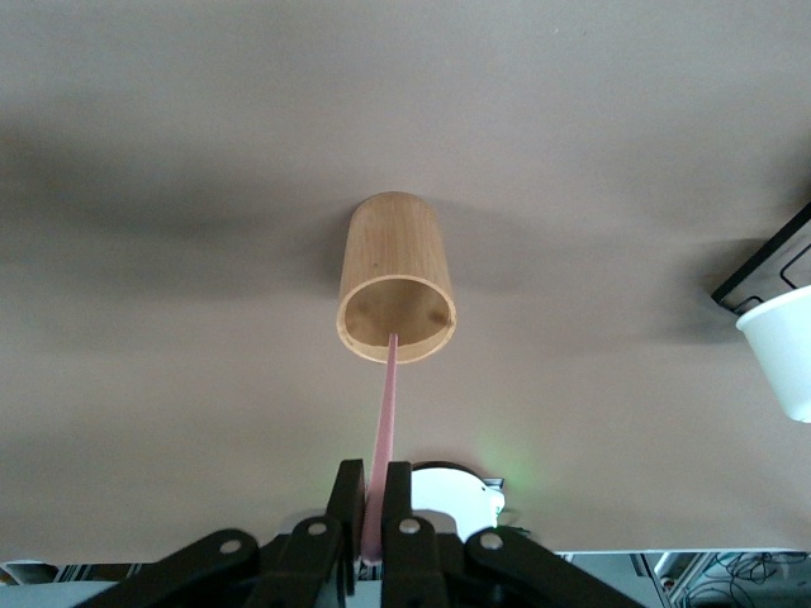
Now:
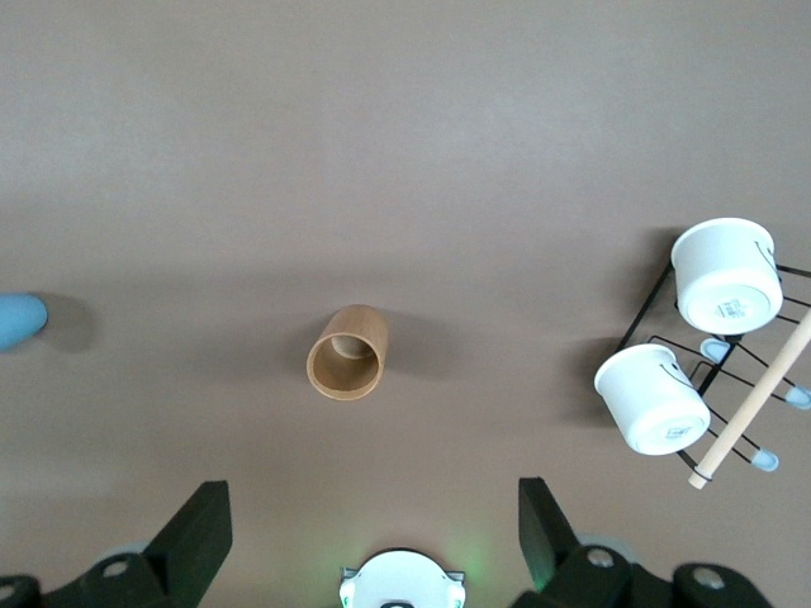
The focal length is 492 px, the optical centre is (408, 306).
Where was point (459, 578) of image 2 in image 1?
[495, 482]
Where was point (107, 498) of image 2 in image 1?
[75, 427]
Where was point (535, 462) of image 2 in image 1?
[609, 380]
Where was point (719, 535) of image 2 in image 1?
[794, 441]
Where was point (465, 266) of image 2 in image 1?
[567, 133]
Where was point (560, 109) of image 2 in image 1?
out of view
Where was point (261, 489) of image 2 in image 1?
[268, 414]
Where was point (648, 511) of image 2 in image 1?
[725, 422]
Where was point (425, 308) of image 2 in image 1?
[495, 197]
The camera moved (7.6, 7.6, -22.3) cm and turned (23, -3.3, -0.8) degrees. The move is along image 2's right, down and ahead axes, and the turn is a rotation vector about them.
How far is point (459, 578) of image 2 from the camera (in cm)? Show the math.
Same point in image 1: (495, 482)
Lens distortion: small
Corrected for the turn = (495, 482) rotated by (-23, 3.3, 0.8) degrees = (549, 767)
Disparity in y = 767 - 578 = 189 px
Pixels from centre = 767 - 306 = 461 px
Depth = (focal length · move down - pixels from centre · move ahead) / disparity = (492 · 7.6 - 461 · (-22.3)) / 189 = (3739.2 - (-10280.3)) / 189 = 14019.5 / 189 = 74.2 cm
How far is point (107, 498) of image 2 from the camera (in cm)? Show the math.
Same point in image 1: (75, 427)
Lens distortion: small
Corrected for the turn = (75, 427) rotated by (-23, 3.3, 0.8) degrees = (50, 657)
Disparity in y = 657 - 498 = 159 px
Pixels from centre = 657 - 306 = 351 px
Depth = (focal length · move down - pixels from centre · move ahead) / disparity = (492 · 7.6 - 351 · (-22.3)) / 159 = (3739.2 - (-7827.3)) / 159 = 11566.5 / 159 = 72.7 cm
